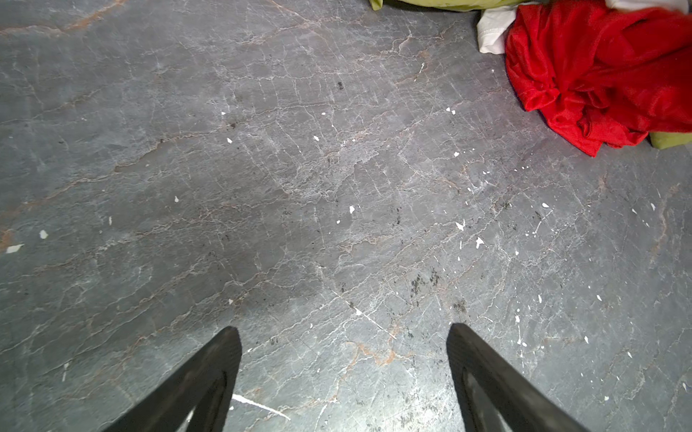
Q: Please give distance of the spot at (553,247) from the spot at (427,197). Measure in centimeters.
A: 15.8 cm
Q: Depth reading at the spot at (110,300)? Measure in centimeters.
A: 14.9 cm
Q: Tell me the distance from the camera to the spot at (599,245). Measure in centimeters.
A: 28.6 cm
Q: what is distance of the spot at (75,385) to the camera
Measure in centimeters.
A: 13.5 cm
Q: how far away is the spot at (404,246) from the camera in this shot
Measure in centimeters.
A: 21.4 cm
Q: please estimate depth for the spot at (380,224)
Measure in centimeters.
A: 21.4 cm
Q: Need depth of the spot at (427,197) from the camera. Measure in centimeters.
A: 23.6 cm
